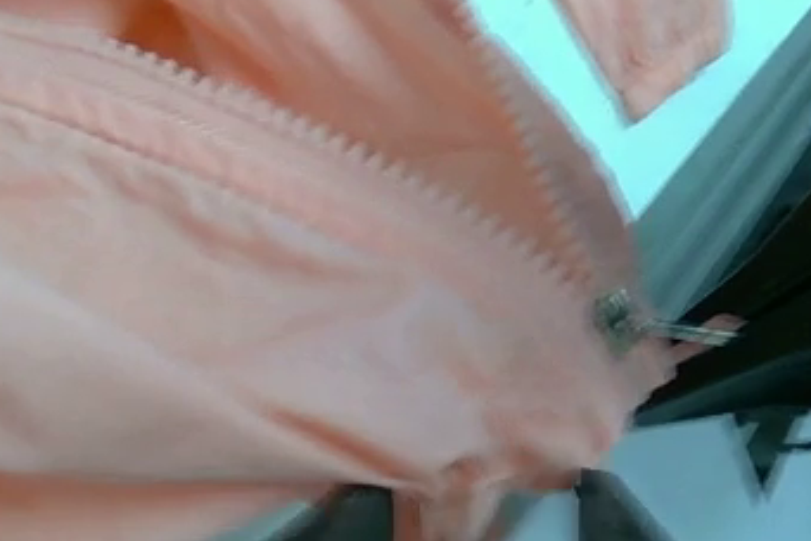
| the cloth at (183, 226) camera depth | 155 mm. |
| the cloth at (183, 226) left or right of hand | Left. |
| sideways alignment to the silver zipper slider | Right by 24 mm. |
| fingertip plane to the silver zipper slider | 39 mm. |
